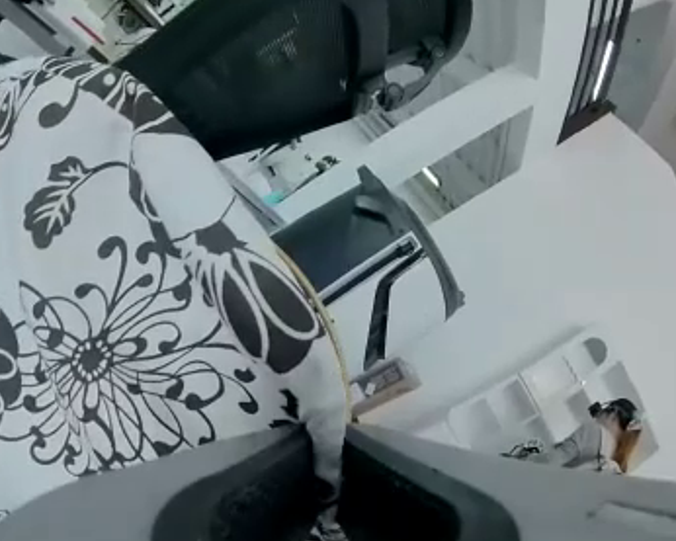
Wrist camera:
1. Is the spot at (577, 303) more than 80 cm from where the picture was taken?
yep
